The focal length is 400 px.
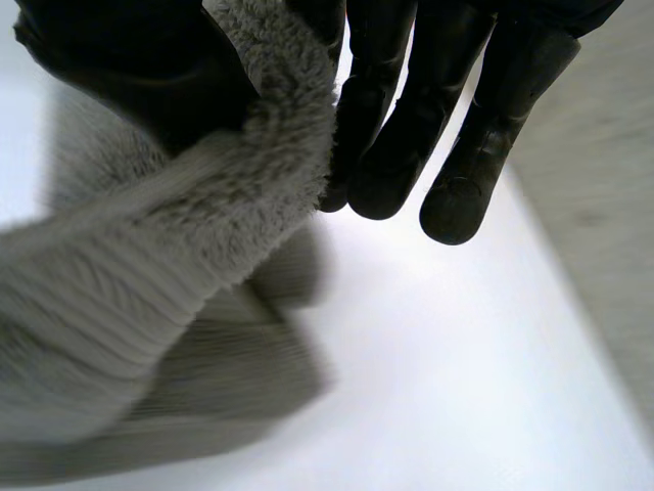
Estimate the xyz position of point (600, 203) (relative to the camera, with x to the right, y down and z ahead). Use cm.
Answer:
(40.0, -5.6, 57.6)

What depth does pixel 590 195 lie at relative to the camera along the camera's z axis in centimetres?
58.5

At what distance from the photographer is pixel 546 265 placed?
594 millimetres

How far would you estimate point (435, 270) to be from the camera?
1.409ft

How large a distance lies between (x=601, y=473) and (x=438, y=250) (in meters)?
0.32

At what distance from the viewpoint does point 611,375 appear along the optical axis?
1.876ft

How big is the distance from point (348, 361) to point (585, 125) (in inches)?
20.17

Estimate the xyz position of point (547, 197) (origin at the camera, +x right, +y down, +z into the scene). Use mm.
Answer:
(351, -69, 628)

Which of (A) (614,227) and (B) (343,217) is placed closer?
(B) (343,217)

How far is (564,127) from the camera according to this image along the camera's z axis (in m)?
0.60

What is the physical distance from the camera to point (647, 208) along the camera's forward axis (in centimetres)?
53.7

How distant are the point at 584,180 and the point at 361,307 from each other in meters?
0.45

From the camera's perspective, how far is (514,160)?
65.7cm

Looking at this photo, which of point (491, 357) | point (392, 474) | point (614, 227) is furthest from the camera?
point (614, 227)

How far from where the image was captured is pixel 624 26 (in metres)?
0.53

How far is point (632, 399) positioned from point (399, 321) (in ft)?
1.47

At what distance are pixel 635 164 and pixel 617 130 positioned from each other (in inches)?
2.06

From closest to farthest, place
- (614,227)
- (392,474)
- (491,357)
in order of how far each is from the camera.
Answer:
(392,474)
(491,357)
(614,227)

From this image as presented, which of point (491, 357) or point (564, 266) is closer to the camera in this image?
point (491, 357)

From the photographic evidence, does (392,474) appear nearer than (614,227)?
Yes

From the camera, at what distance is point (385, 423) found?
1.097ft

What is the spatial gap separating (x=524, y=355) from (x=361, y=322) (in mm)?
244

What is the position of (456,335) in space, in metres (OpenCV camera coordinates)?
(0.136, 0.095, 0.412)
